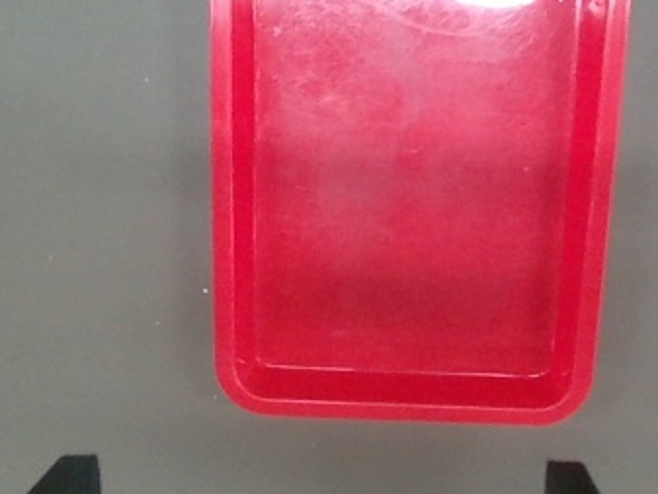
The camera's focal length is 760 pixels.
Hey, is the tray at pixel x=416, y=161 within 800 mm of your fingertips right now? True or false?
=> True.
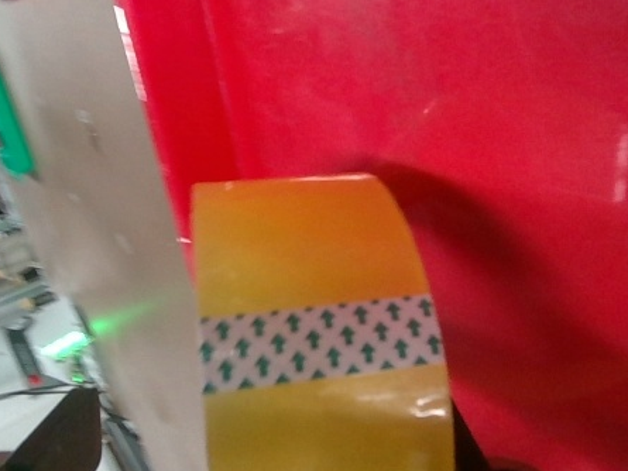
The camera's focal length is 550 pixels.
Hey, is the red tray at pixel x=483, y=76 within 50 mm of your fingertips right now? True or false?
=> False.
